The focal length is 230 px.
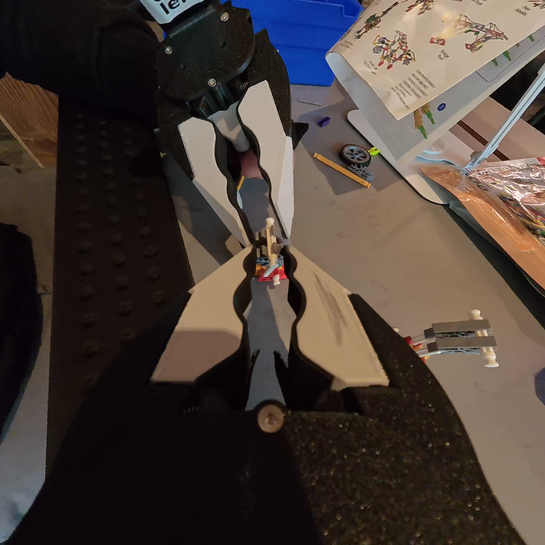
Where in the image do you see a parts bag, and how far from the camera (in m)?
(507, 200), 0.312 m

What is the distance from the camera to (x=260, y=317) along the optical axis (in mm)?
197

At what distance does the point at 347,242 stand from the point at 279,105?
0.489ft

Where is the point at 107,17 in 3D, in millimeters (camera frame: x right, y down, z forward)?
(-155, -239, 214)

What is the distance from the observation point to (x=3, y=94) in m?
0.538

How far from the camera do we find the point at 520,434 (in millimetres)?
176

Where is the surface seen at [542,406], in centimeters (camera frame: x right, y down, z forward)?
(22.3, 11.1, 18.9)

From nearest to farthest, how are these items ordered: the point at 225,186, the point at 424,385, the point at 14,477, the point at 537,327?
the point at 424,385 < the point at 225,186 < the point at 14,477 < the point at 537,327

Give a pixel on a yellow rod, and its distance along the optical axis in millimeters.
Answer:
[342, 169], 304 millimeters

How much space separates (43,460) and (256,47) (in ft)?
1.134

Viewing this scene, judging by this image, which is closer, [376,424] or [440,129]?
[376,424]

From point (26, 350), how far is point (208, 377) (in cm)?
22.5

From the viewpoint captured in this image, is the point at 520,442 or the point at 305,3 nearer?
the point at 520,442

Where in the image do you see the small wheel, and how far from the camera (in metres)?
(355,154), 0.324 metres

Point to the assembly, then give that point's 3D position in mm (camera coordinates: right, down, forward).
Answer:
[270, 256], at (-2, -10, 145)

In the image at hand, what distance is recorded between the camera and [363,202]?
286 millimetres

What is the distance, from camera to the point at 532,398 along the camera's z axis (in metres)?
0.191

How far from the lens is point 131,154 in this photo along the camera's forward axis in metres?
0.243

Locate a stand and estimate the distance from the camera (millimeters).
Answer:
[413, 175], 319 millimeters

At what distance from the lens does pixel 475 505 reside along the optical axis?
0.138ft

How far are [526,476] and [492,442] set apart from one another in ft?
0.085

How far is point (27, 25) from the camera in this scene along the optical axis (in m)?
0.212
